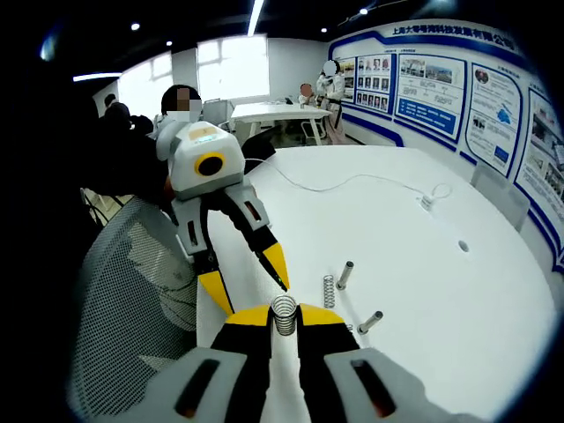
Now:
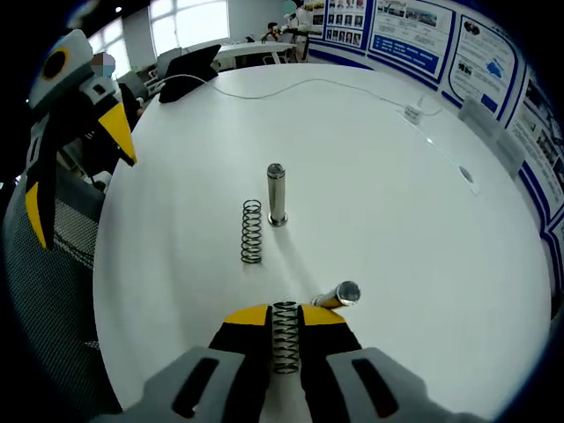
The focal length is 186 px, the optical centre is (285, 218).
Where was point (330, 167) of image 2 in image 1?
[369, 255]
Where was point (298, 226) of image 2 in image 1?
[352, 290]
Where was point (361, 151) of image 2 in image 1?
[388, 242]
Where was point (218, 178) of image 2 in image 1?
[304, 258]
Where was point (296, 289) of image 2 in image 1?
[351, 321]
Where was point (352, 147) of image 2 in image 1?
[382, 240]
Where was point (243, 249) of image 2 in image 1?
[324, 301]
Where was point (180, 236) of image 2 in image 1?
[283, 291]
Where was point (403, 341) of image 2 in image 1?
[405, 351]
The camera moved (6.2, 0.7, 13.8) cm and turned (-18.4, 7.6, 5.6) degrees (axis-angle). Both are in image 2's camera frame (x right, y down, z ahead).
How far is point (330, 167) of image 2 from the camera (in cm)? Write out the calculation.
Match in image 1: (369, 255)
Lens distortion: too large to triangulate
Estimated depth ~ 19.7 cm
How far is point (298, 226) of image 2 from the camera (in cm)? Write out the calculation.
Match in image 1: (352, 290)
Lens distortion: too large to triangulate
Estimated depth ~ 15.7 cm
